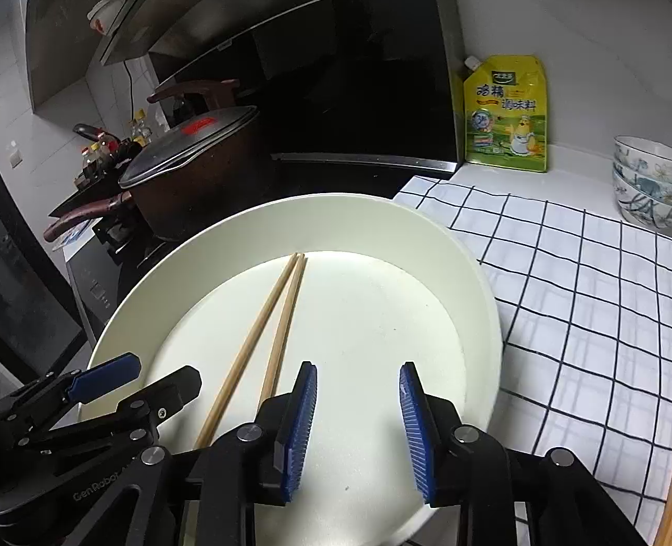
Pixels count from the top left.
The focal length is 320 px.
- So which is further, pixel (351, 359) or pixel (373, 277)?
(1) pixel (373, 277)
(2) pixel (351, 359)
- (1)
- So which is further, pixel (119, 265) or pixel (525, 446)?
(1) pixel (525, 446)
(2) pixel (119, 265)
- (2)
- So which is further, pixel (130, 256) or pixel (409, 61)?
(1) pixel (409, 61)
(2) pixel (130, 256)
- (2)
